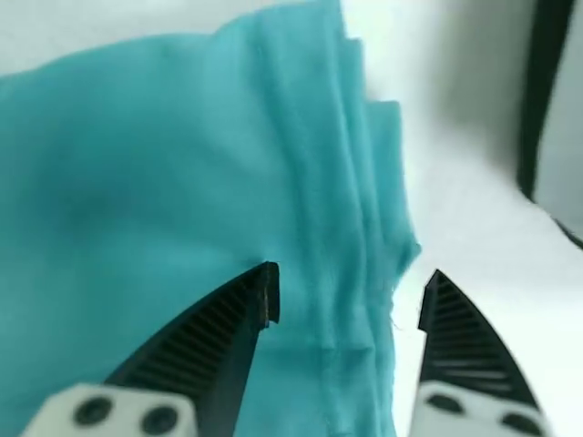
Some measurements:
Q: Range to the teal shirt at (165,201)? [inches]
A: Approximately 5.3 in.
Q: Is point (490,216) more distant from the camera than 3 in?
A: Yes.
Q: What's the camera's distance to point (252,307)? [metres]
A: Approximately 0.112 m.
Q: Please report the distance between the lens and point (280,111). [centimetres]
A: Approximately 12.4 cm.
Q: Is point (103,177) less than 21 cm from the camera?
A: Yes.
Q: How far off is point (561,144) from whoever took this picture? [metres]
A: Approximately 0.099 m.
